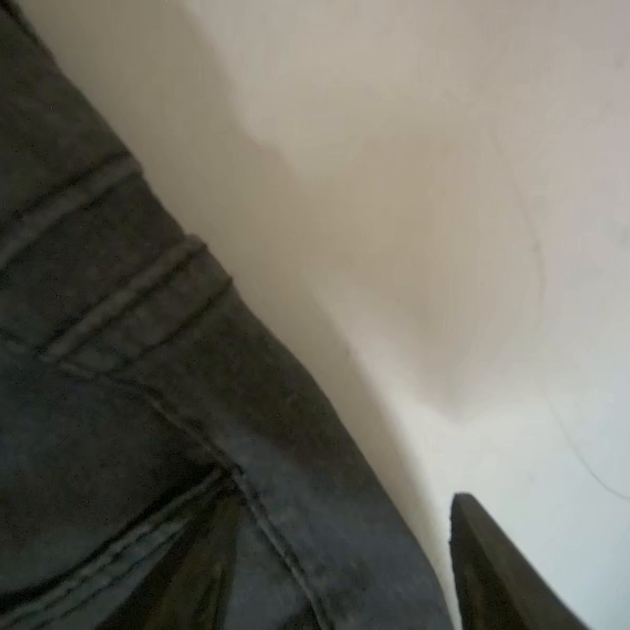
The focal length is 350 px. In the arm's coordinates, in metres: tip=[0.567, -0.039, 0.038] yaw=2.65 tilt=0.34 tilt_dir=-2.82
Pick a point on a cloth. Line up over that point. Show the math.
Cloth: at (84, 421)
Spot straight below the gripper: (328, 473)
Offset right in the picture ≈ -0.058 m
Offset up in the picture ≈ 0.030 m
Picture right, in the arm's axes = (cos(yaw), sin(yaw)) = (cos(2.65), sin(2.65)) = (-0.882, 0.472)
Picture up, in the arm's axes = (-sin(yaw), cos(yaw)) = (-0.472, -0.882)
Move = offset right × picture right + offset up × picture up = -0.058 × (-0.882, 0.472) + 0.030 × (-0.472, -0.882) = (0.037, -0.054) m
Goal = tip + move = (0.567, -0.039) + (0.037, -0.054) = (0.604, -0.093) m
Distance to move = √(0.037² + (-0.054)²) = 0.065 m
Lined up to begin with (within 0.02 m)? 0.065 ≥ 0.02, so no
